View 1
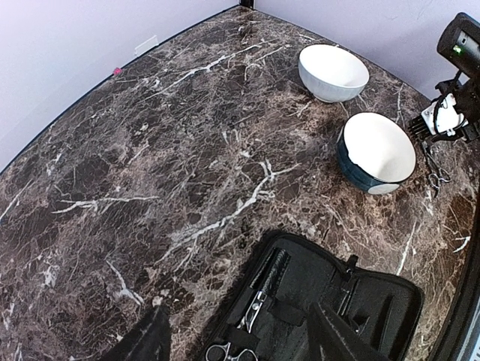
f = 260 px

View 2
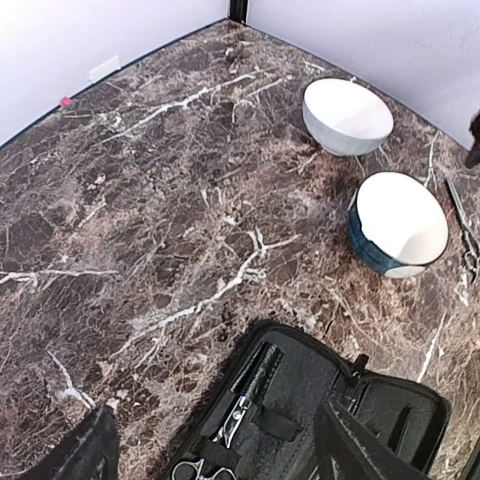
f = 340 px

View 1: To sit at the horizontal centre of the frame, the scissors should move left.
